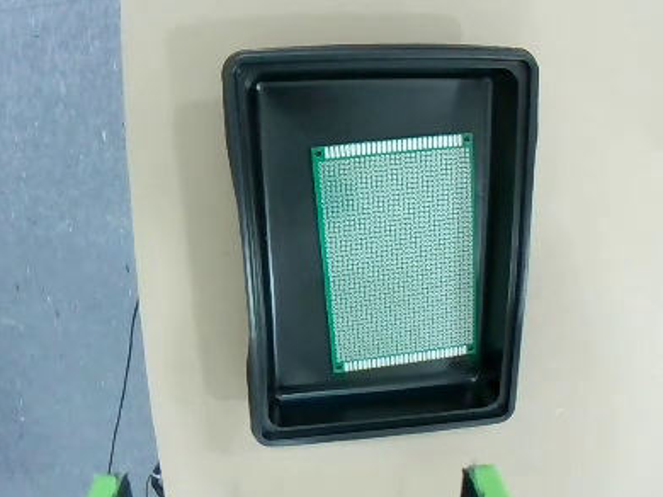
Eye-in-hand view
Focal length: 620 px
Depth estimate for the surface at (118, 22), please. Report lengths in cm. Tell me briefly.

Close to 103.5cm.

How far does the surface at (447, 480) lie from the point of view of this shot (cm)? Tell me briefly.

About 35.5cm.

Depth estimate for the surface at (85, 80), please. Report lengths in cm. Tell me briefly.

I'd say 105.8cm.

